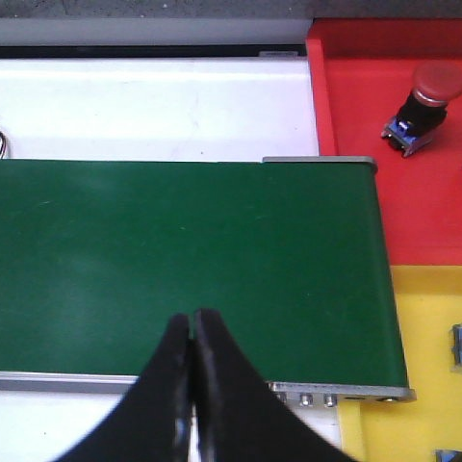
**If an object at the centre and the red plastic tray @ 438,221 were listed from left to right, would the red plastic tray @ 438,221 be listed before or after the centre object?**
after

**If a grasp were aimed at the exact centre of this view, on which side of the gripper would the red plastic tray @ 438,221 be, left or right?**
right

